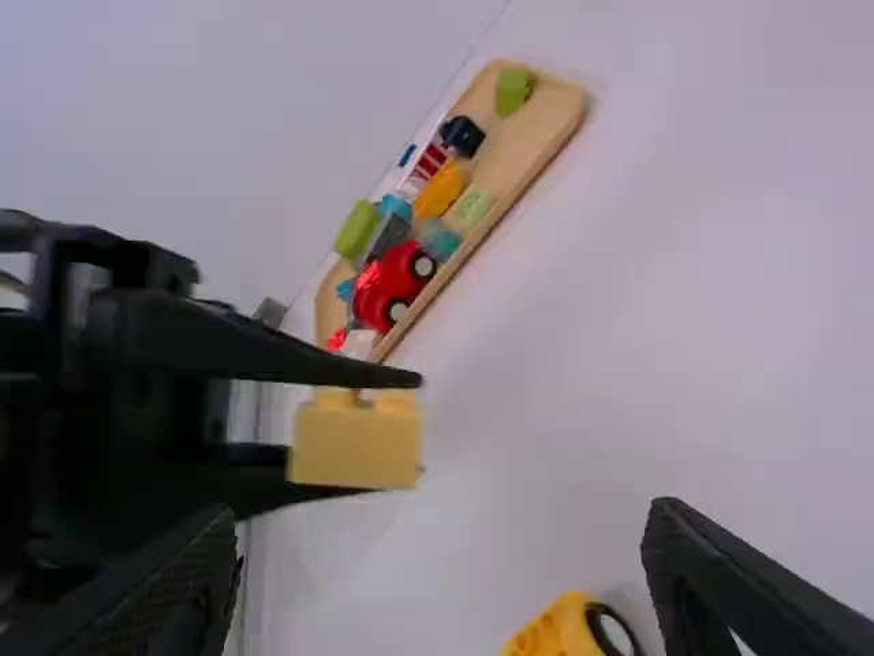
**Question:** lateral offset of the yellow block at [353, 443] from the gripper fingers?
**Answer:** 2.3 cm left or so.

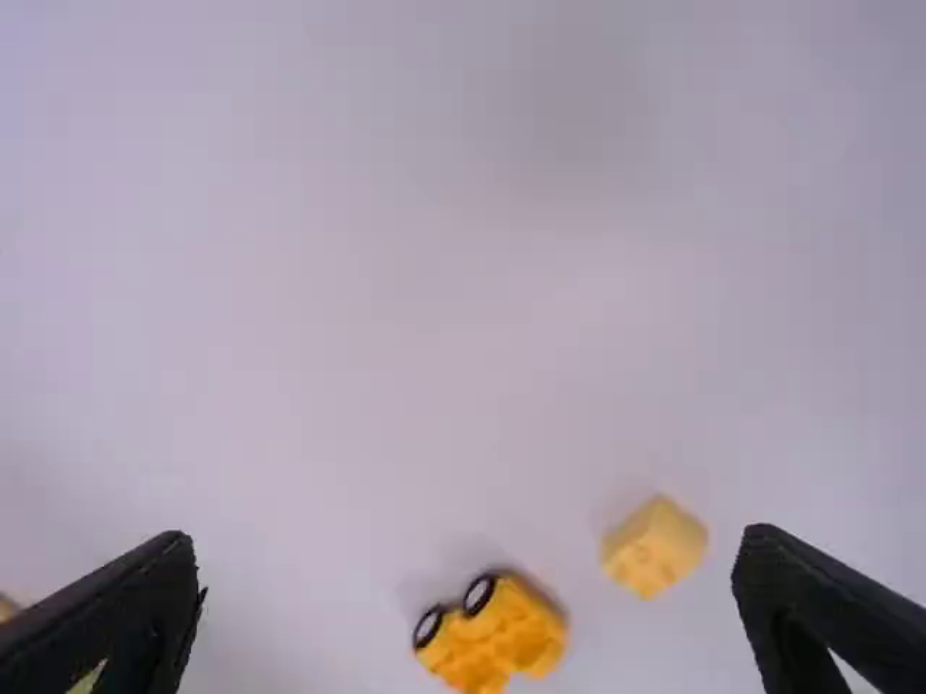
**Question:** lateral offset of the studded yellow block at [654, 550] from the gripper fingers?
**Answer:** 9.5 cm right or so.

